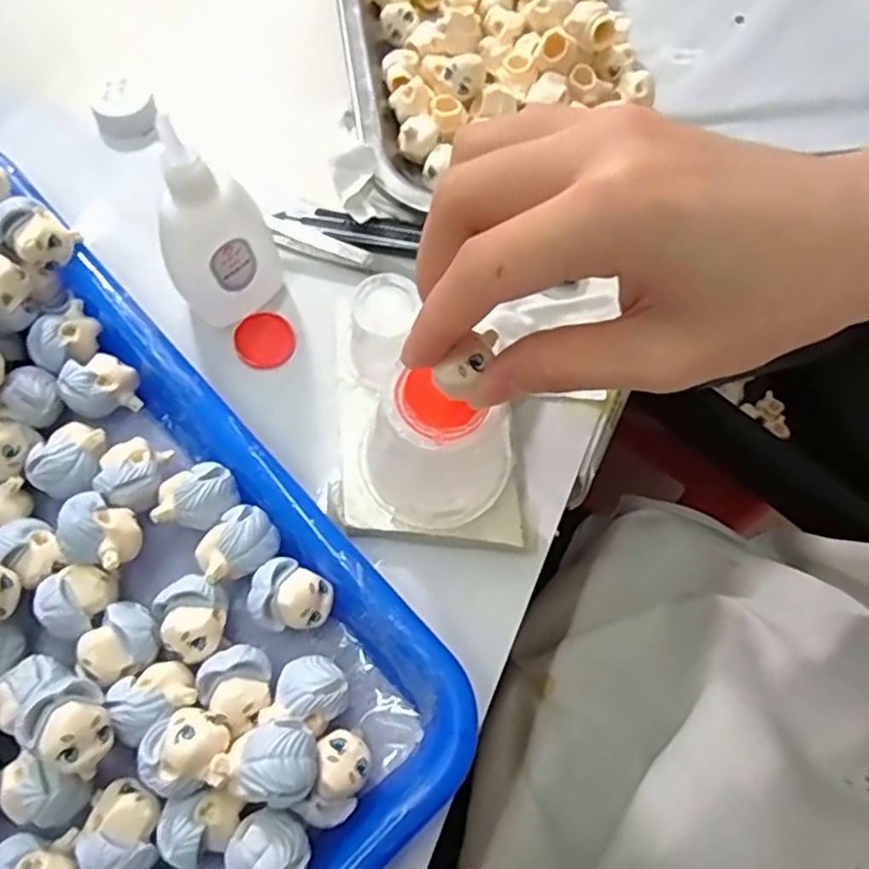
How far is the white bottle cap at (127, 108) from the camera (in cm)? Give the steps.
Edges: (91, 108), (156, 108)
Real span ≈ 3.2 cm
Apparent span = 156 - 91 = 65 px
Focal length ≈ 680 px
Depth = focal length × real span / apparent span = 680 × 3.2 / 65 = 33.5 cm
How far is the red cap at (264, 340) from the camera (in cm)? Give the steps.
Edges: (232, 340), (296, 340)
Real span ≈ 2.8 cm
Apparent span = 296 - 232 = 64 px
Depth = focal length × real span / apparent span = 680 × 2.8 / 64 = 29.7 cm
